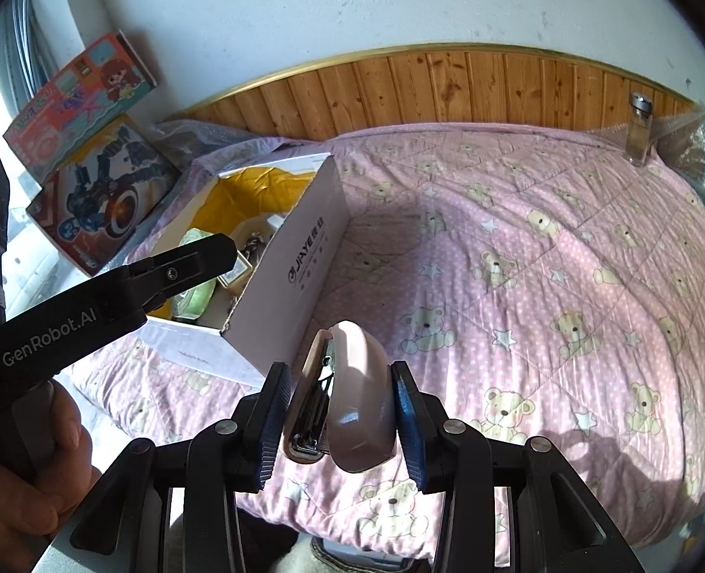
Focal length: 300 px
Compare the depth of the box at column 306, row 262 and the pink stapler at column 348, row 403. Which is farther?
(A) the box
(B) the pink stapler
(A)
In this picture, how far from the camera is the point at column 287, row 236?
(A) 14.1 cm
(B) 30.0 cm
(B)
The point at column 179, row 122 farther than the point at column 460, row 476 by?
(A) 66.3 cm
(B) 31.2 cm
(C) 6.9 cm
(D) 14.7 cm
(A)
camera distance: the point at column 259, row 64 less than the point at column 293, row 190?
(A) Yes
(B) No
(B)
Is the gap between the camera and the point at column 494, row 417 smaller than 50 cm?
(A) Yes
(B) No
(A)
